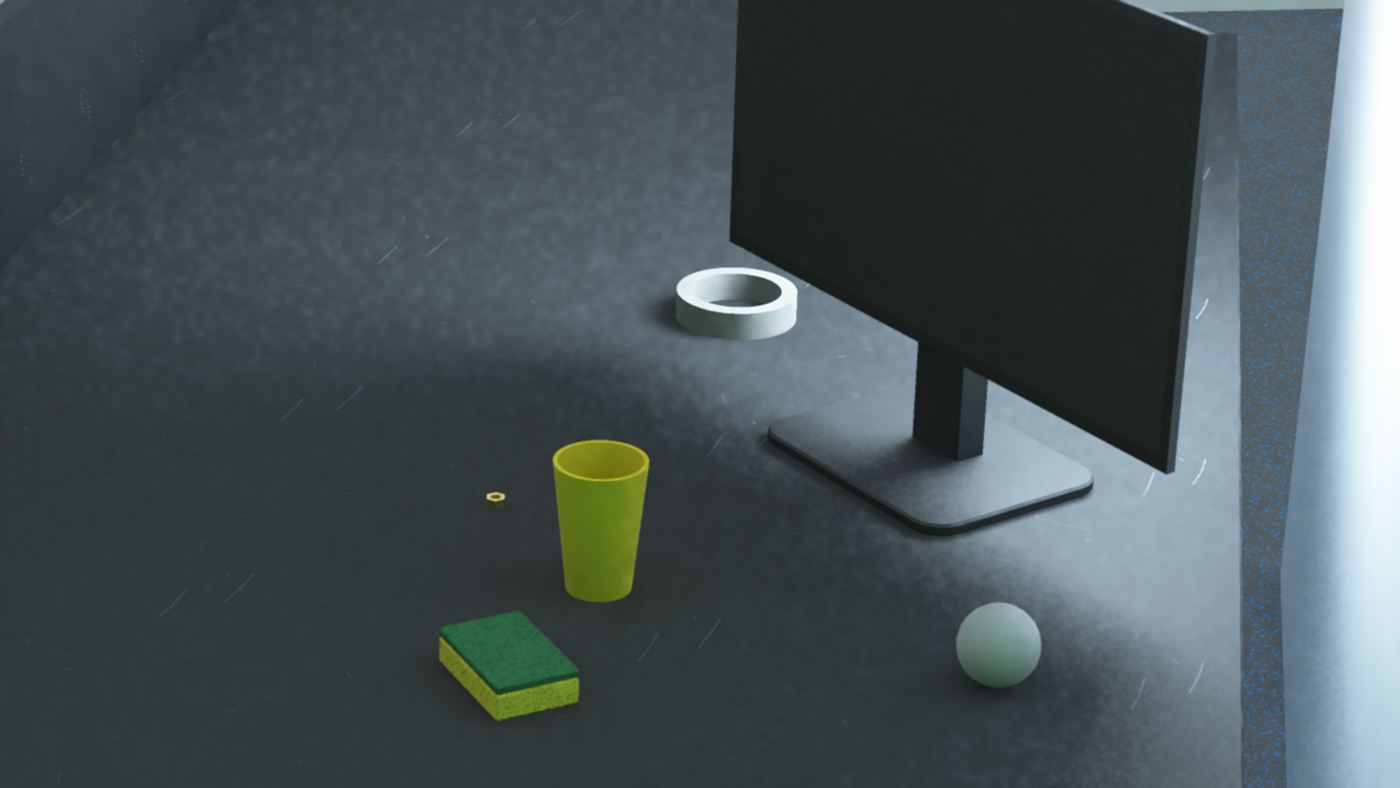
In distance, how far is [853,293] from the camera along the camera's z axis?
2.65 m

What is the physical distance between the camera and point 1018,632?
227.1 centimetres

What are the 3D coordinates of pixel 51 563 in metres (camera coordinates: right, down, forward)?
(-0.459, 0.120, 2.424)

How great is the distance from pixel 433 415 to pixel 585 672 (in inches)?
16.95

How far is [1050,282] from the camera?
2449 mm

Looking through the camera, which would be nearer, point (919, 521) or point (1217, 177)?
point (919, 521)

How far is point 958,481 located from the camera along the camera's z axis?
8.435 feet

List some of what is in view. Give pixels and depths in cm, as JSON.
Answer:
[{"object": "cup", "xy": [599, 516], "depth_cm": 236.1}, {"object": "nut", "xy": [495, 500], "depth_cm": 252.4}]

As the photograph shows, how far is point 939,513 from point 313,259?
2.322ft

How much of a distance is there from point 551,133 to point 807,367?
0.59 meters

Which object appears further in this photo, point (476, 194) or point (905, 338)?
point (476, 194)

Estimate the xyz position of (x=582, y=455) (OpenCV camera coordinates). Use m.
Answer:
(-0.083, 0.043, 2.404)

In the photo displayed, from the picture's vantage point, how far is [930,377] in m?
2.61

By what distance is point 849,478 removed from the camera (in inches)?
101.17

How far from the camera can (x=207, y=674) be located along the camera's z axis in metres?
2.28

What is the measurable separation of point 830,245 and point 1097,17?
15.12 inches

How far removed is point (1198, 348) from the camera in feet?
9.33

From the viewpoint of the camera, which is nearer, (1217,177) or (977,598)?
(977,598)
